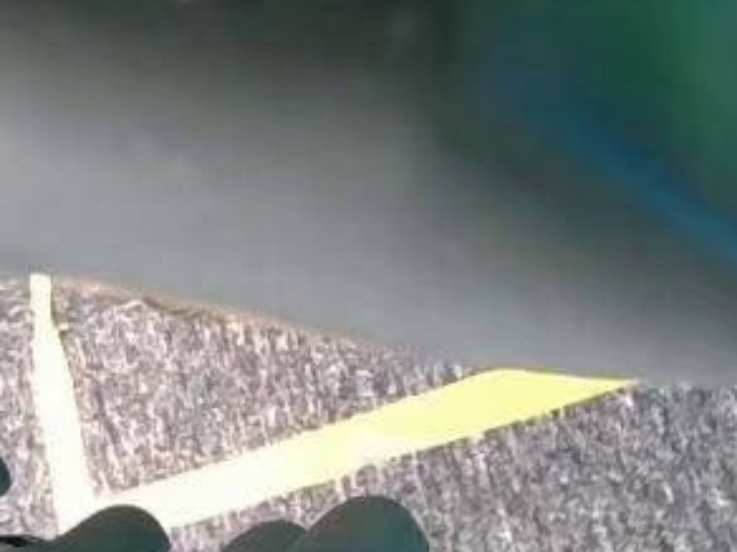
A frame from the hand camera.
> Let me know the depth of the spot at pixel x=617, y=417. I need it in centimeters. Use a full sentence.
Along the camera's viewing axis, the spot at pixel x=617, y=417 is 30.8 centimeters out.
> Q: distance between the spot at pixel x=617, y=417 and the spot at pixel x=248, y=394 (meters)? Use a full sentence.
The spot at pixel x=248, y=394 lies at a distance from the spot at pixel x=617, y=417 of about 0.110 meters.
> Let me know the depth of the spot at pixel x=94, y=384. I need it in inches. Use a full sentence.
The spot at pixel x=94, y=384 has a depth from the camera of 14.6 inches.
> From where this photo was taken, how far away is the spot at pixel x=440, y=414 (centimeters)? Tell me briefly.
The spot at pixel x=440, y=414 sits 32.5 centimeters from the camera.
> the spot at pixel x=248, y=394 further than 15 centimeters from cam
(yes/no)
yes
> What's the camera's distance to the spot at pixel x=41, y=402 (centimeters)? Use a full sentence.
The spot at pixel x=41, y=402 lies at roughly 38.0 centimeters from the camera.
